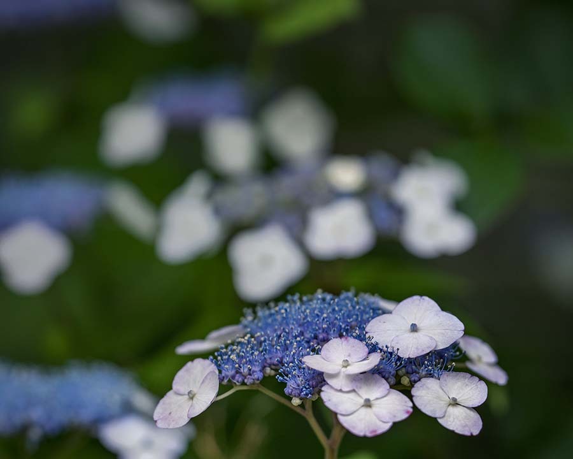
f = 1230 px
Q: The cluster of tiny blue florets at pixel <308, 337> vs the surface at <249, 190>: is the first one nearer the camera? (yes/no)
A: Yes.
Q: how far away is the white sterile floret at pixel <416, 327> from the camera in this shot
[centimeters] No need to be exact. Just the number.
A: 39
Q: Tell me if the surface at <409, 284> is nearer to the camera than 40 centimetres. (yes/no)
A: No.
